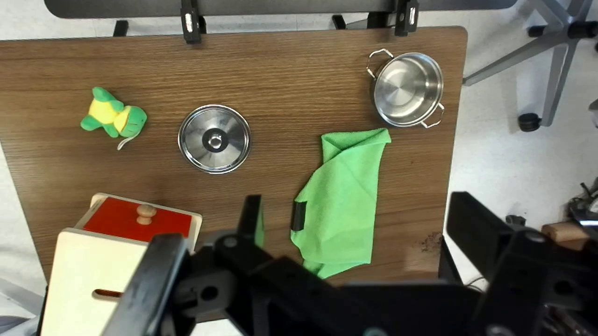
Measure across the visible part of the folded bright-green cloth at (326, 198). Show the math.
Actual size ≈ 12.5 cm
Endpoints: (298, 194), (376, 207)
Apparent size = √((376 − 298)² + (207 − 194)²) = 79 px
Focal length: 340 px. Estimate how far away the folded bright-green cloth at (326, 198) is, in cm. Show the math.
Depth = focal length × actual size ÷ apparent size = 340 × 12.5 ÷ 79 = 53.8 cm
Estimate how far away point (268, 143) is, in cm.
47.9
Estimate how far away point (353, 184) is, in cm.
50.3
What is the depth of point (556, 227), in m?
1.50
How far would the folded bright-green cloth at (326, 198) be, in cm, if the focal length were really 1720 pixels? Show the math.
Depth = focal length × actual size ÷ apparent size = 1720 × 12.5 ÷ 79 = 272.2 cm
